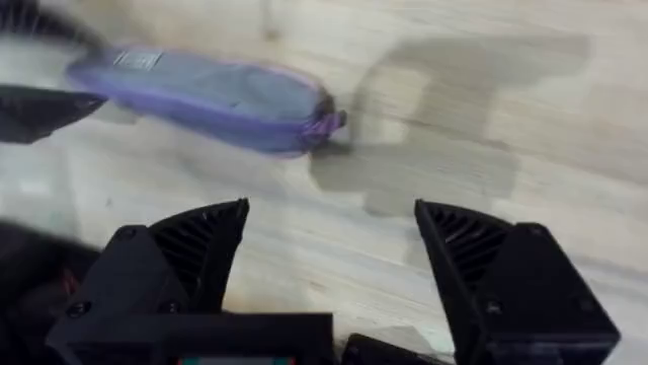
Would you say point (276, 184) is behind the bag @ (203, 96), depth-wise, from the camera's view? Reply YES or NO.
YES

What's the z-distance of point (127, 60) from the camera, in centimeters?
approximately 31.2cm

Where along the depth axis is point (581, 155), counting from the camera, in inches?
approximately 13.3in

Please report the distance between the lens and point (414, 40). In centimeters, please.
approximately 33.6cm

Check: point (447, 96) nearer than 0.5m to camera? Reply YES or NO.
YES

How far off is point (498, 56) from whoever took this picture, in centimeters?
approximately 32.8cm

